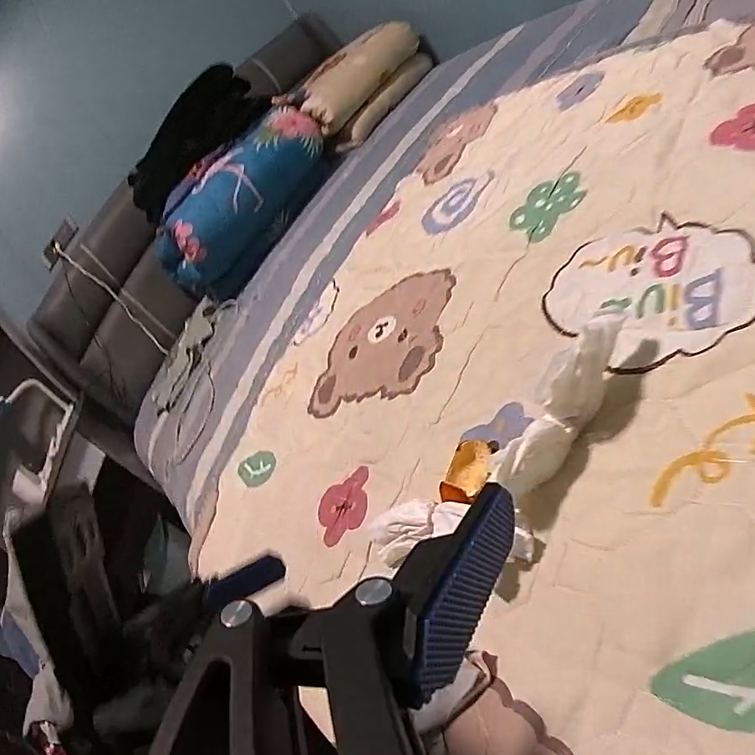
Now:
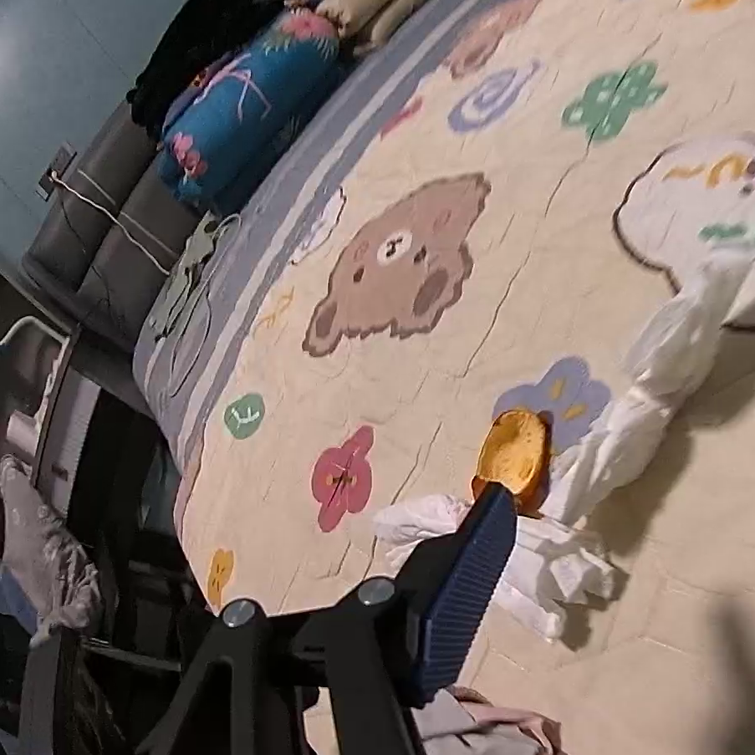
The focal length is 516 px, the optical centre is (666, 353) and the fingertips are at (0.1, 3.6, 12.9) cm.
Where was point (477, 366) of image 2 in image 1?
[447, 415]
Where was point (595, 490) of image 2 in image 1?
[516, 480]
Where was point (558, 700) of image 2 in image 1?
[496, 639]
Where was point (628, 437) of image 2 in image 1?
[536, 442]
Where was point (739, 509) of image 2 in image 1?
[617, 490]
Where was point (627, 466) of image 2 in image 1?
[539, 464]
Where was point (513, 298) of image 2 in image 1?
[472, 364]
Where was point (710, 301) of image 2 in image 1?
[590, 348]
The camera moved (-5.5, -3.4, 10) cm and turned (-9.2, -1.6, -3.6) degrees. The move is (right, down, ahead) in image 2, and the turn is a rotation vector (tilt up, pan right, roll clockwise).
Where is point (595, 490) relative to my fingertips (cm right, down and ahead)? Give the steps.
In image 1: (516, 480)
Lens distortion: small
Without the rotation = (516, 480) rotated by (9.2, 1.6, 3.6) degrees = (530, 385)
Disparity in y = 385 - 490 = -105 px
Pixels from centre = 385 - 353 = 32 px
Depth = (focal length * move down - pixels from centre * move ahead) / disparity = (516 * (-3.4) - 32 * 10) / (-105) = (-1754.4 - 320) / (-105) = -2074.4 / (-105) = 19.8 cm
Right of the camera ~ -2.8 cm
Down from the camera ~ 5.4 cm
Offset = (right, down, depth) - fingertips = (-2.8, 5.4, 19.8) - (0.1, 3.6, 12.9) = (-2.9, 1.8, 6.9) cm
Between the fingers? no
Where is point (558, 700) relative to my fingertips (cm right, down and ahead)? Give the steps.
In image 1: (496, 639)
Lens distortion: too large to triangulate
Depth ~ 18.8 cm
Right of the camera ~ -4.8 cm
Down from the camera ~ 15.5 cm
Offset = (right, down, depth) - fingertips = (-4.8, 15.5, 18.8) - (0.1, 3.6, 12.9) = (-4.9, 11.9, 5.9) cm
Between the fingers? no
